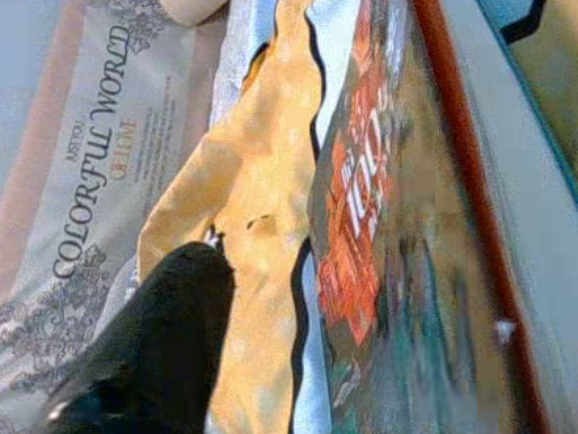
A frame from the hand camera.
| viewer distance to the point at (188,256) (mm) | 99 |
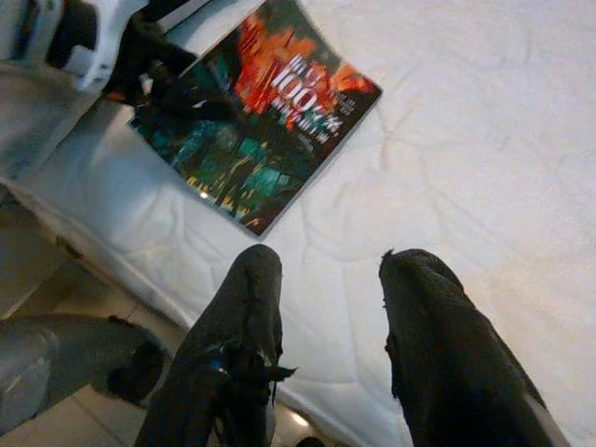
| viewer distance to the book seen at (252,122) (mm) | 333 |
